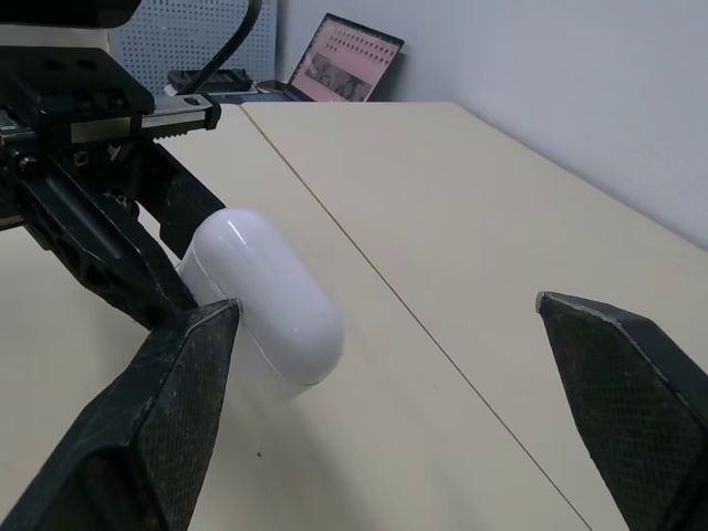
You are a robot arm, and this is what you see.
Taking depth into account, what's the distance between point (x=682, y=388) and point (x=449, y=357)?
230 millimetres
Distance, point (x=239, y=34) to point (x=408, y=310)?
207 millimetres
please estimate depth for point (x=408, y=310)
318 millimetres
From the camera, how far is point (x=239, y=34)?
190 millimetres
From where the camera sits, does point (x=449, y=357) lie nearer than point (x=682, y=388)? Reply YES or NO.
NO
Compared to point (x=654, y=498), how much farther from the lens is point (x=344, y=259)?
285 millimetres
How far off is point (x=554, y=177) from whoever took this picture?
609 millimetres
